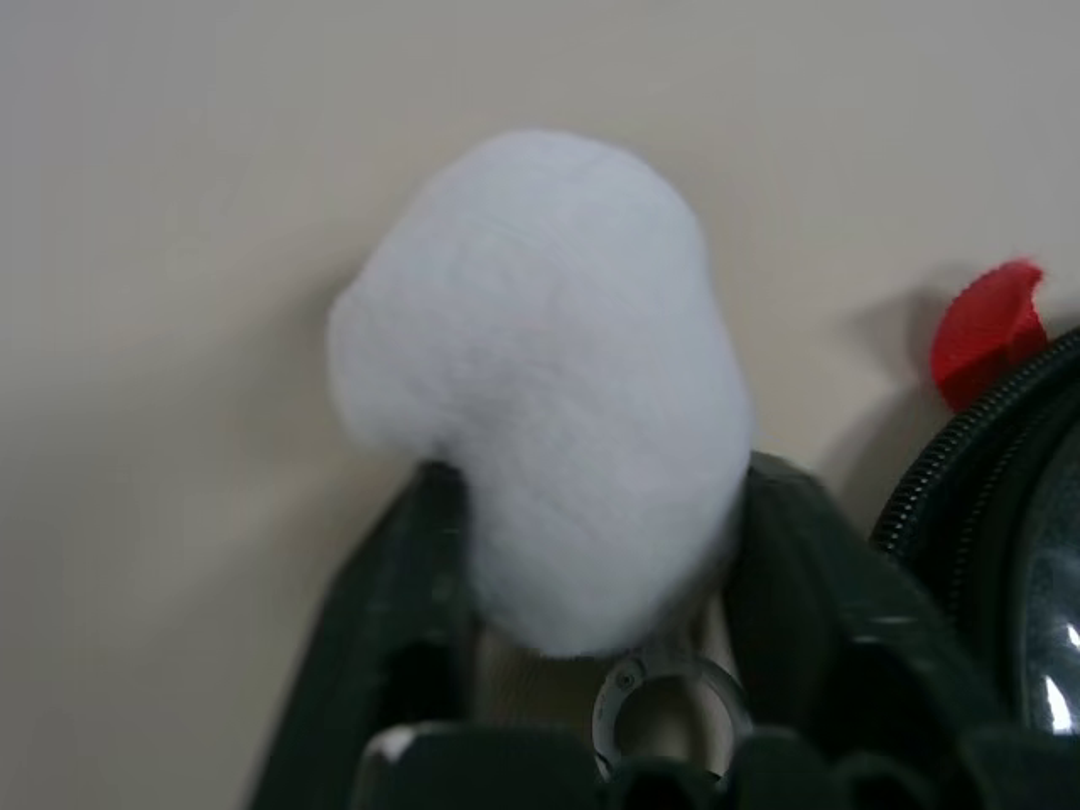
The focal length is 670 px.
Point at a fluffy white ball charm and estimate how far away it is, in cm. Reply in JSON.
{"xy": [544, 380], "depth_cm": 7.3}
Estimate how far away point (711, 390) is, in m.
0.07
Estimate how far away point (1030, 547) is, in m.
0.09
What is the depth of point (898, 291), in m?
0.13
